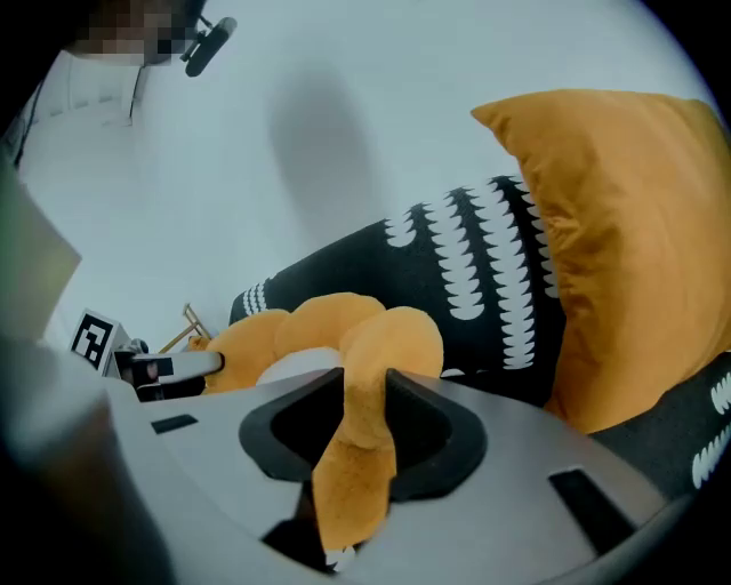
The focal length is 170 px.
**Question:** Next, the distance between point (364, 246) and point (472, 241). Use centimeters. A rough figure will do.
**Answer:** Just about 17 centimeters.

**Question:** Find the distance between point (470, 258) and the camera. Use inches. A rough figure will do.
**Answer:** Approximately 8 inches.

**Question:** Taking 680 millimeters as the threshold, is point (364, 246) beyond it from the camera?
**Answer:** No.

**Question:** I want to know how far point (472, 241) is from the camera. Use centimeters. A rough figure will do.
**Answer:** Roughly 20 centimeters.

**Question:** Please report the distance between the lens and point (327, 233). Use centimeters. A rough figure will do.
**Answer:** Point (327, 233) sits about 36 centimeters away.

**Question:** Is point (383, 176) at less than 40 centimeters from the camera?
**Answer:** Yes.

